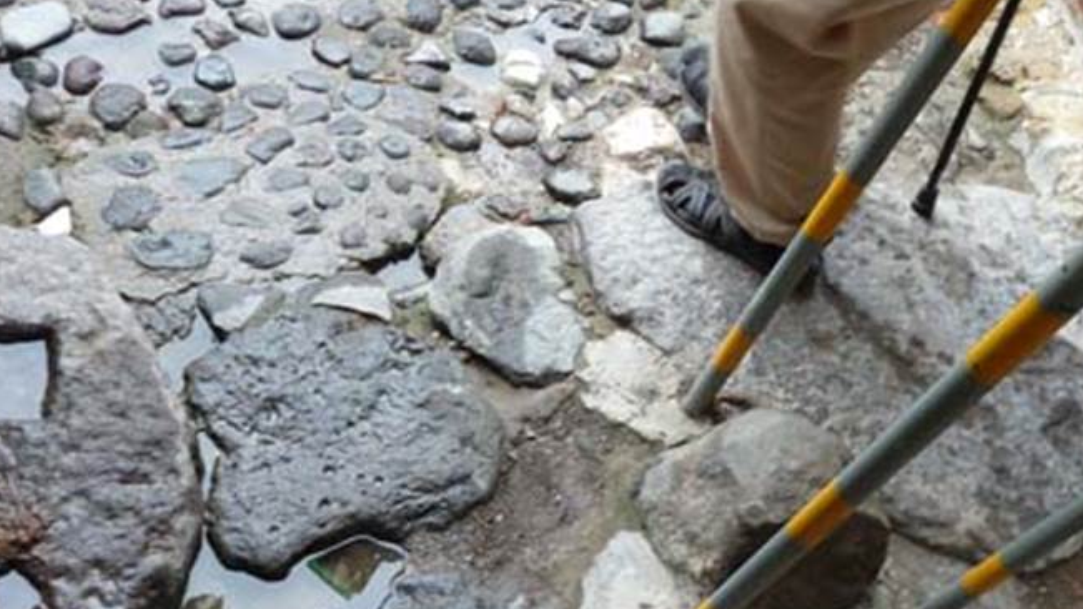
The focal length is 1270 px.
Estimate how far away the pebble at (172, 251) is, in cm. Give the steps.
Edge pixels: (131, 251), (213, 251)
Actual size ≈ 12.9 cm
Apparent size = 213 - 131 = 82 px
Depth = focal length · actual size / apparent size = 1270 · 12.9 / 82 = 199.8 cm
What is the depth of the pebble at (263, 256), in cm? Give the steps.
Edge pixels: (240, 255), (292, 253)
Actual size ≈ 8.4 cm
Apparent size = √((292 - 240)² + (255 - 253)²) = 52 px
Depth = focal length · actual size / apparent size = 1270 · 8.4 / 52 = 205.2 cm
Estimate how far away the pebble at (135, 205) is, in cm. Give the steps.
Edge pixels: (103, 209), (161, 208)
Actual size ≈ 9.3 cm
Apparent size = √((161 - 103)² + (209 - 208)²) = 58 px
Depth = focal length · actual size / apparent size = 1270 · 9.3 / 58 = 203.6 cm
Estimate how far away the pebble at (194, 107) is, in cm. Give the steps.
Edge pixels: (168, 107), (221, 107)
Actual size ≈ 9.2 cm
Apparent size = 221 - 168 = 53 px
Depth = focal length · actual size / apparent size = 1270 · 9.2 / 53 = 220.5 cm
